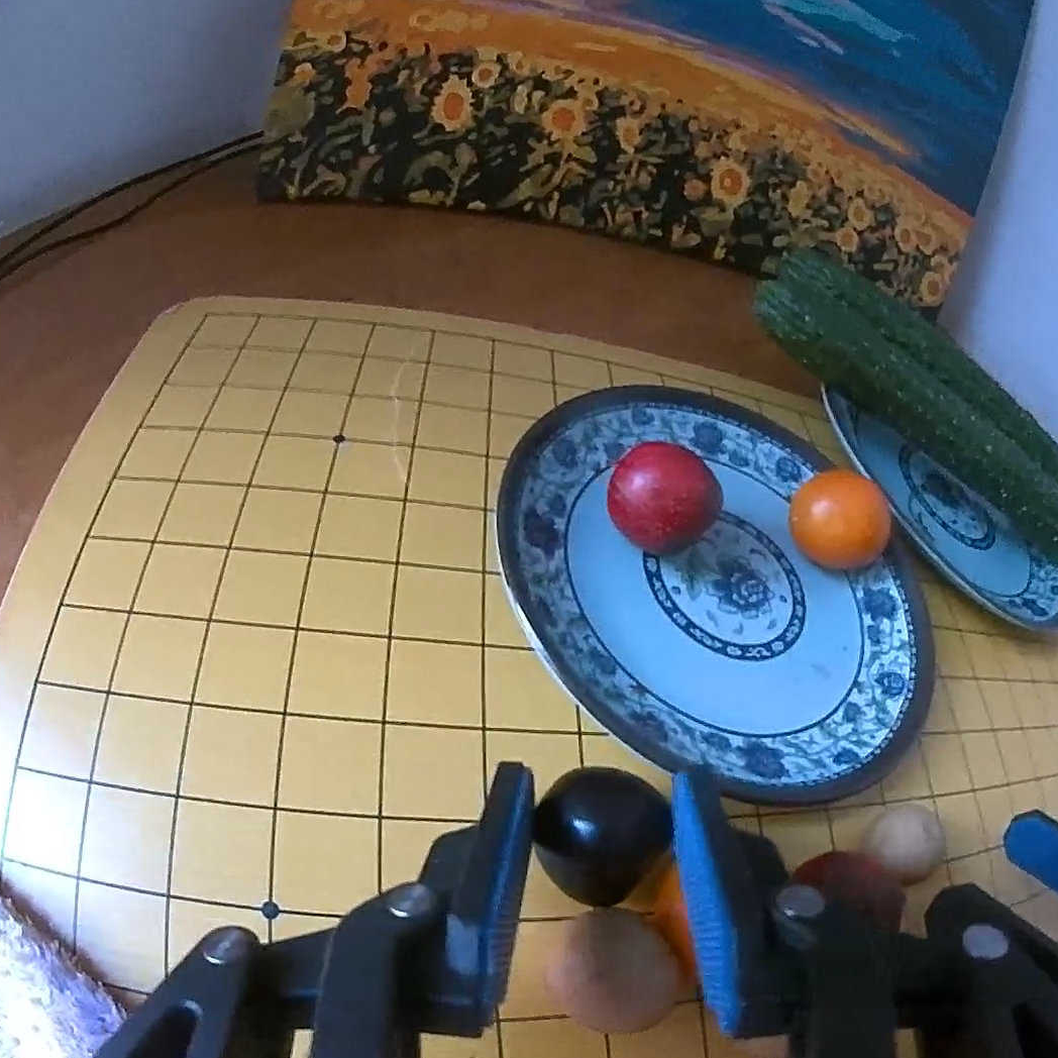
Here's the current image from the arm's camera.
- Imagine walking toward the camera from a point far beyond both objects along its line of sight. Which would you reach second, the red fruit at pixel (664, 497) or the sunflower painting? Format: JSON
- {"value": "the red fruit"}
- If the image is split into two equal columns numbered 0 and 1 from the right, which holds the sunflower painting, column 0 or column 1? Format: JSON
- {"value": "column 0"}
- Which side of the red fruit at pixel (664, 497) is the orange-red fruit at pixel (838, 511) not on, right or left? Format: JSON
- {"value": "left"}
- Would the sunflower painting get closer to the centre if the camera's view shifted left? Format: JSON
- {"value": "no"}
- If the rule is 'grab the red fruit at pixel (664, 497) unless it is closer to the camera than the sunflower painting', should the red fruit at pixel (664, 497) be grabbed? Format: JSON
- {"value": "no"}
